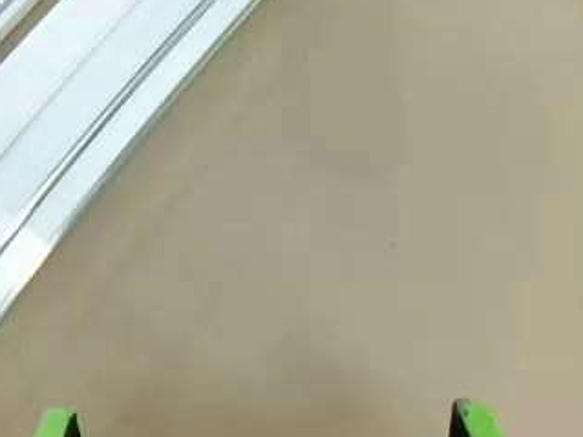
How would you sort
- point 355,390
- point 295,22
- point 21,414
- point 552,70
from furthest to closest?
point 552,70 → point 295,22 → point 355,390 → point 21,414

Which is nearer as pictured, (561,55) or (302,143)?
(302,143)

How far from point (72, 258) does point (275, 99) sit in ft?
0.341

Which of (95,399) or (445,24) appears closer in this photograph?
(95,399)

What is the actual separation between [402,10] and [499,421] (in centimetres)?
18.7

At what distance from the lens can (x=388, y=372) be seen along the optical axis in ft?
0.856

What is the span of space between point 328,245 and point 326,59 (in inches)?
3.16

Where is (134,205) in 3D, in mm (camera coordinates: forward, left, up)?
(254, 61, 5)

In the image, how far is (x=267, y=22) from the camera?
0.278 m

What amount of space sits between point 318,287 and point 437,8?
0.464 feet

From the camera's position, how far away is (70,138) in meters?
0.249

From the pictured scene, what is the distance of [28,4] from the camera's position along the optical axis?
0.841ft

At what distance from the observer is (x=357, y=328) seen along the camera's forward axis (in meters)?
0.262

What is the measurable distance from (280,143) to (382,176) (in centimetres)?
4.5

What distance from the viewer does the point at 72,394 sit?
0.777 ft

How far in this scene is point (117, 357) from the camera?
9.56 inches

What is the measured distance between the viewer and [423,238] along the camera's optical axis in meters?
0.274

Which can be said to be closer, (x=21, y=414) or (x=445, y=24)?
(x=21, y=414)

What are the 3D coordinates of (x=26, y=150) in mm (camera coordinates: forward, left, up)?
(245, 103, 26)

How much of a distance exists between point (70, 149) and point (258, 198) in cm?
7.7

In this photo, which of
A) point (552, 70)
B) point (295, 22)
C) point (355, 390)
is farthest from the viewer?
point (552, 70)

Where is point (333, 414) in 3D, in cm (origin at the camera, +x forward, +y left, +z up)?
(25.4, -1.7, -7.7)

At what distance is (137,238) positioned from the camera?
252 millimetres
